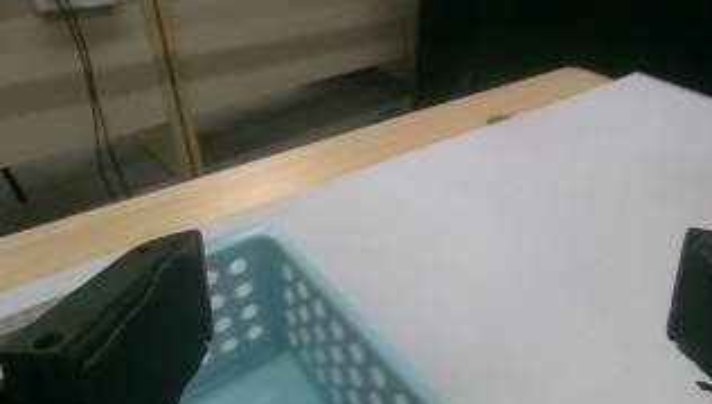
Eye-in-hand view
Point [632, 5] to point [237, 138], how far in cm? Tell me briefly. Best guess: 131.6 cm.
Depth ordering question: point [571, 165] in front of point [632, 5] relative to the camera? yes
Let me know the depth of point [589, 46]. In cm, please. Answer in a sentence. It's roughly 127.9 cm from the lens.
Quick one: point [237, 138] or point [627, 260], which is farther out from the camera? Answer in a sentence. Point [237, 138] is further.
Estimate the distance that separates point [589, 46] and point [562, 308]. In cm, please. Answer in a sentence. It's about 118.4 cm.
Determine whether point [334, 100] or point [562, 308] is closer to the camera. Answer in a sentence. Point [562, 308] is nearer.
what is distance between point [334, 100] and point [627, 260]
In cm, please. Answer in a sentence. It's about 183.5 cm.
